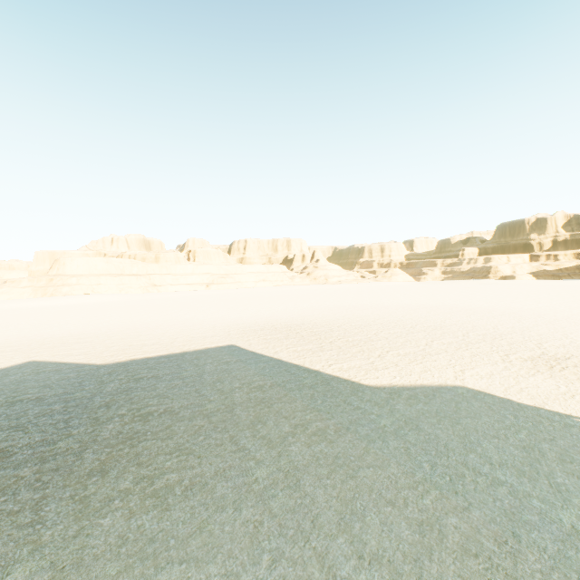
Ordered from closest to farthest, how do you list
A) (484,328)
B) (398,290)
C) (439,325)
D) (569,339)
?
(569,339) → (484,328) → (439,325) → (398,290)

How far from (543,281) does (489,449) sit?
8932 centimetres

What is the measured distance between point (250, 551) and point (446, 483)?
3.77 meters

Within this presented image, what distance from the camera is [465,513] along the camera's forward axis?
15.8 ft

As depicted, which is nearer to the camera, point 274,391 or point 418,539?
point 418,539

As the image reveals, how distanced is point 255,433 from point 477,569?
493 centimetres

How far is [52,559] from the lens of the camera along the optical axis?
424 cm

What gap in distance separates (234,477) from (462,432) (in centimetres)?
560

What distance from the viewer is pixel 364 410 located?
8.51 meters

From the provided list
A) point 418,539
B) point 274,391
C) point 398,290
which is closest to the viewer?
point 418,539

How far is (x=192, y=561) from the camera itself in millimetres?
4152

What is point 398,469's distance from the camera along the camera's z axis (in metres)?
5.94

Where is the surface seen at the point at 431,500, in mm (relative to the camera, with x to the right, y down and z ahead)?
(2503, 3718, 5117)

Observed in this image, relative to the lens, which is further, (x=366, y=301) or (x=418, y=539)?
(x=366, y=301)

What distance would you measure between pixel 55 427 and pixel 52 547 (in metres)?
4.69

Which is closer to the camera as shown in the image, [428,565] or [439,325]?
[428,565]

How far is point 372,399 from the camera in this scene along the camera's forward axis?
929 centimetres

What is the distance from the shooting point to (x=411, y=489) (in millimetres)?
5387

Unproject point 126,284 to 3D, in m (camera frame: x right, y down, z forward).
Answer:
(-41.04, -1.48, 72.75)

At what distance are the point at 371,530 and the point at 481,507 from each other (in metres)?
2.03

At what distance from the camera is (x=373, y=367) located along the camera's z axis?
1238 cm

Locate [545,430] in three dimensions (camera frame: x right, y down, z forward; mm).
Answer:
(6323, 3493, 7188)

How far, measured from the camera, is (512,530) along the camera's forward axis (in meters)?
4.48
